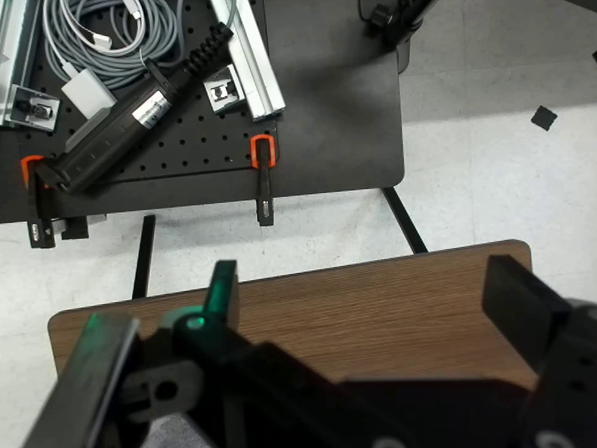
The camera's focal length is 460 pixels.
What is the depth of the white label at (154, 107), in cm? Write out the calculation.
Real size ≈ 3.8 cm
Endpoints: (140, 122), (164, 98)
Apparent size = √((164 - 140)² + (122 - 98)²) = 34 px
Depth = focal length × real size / apparent size = 460 × 3.8 / 34 = 51.4 cm
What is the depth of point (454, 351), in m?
0.591
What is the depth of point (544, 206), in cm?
129.3
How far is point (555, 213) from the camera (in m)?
1.297
